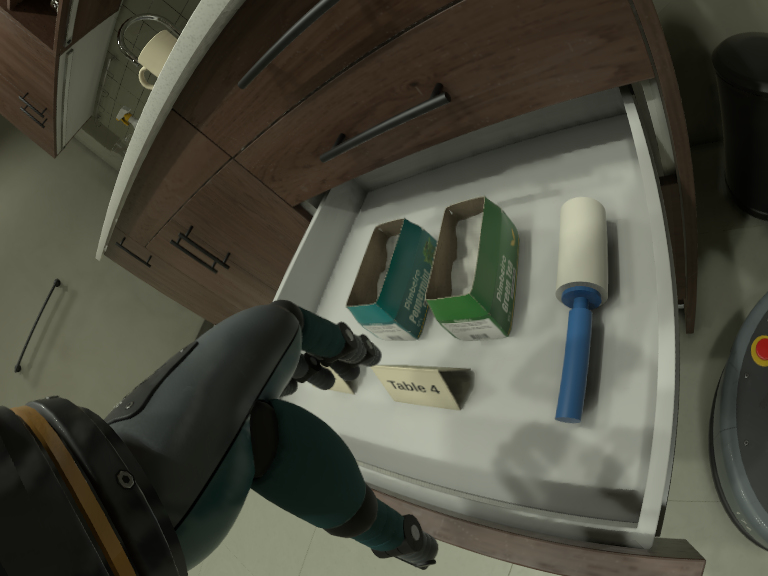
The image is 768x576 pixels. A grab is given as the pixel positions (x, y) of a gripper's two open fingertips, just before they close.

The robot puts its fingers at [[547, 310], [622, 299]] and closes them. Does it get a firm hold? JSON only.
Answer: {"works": true}

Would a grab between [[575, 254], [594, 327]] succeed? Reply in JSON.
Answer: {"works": false, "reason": "too_narrow"}

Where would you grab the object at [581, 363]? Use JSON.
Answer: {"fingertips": [[547, 280], [625, 297]]}

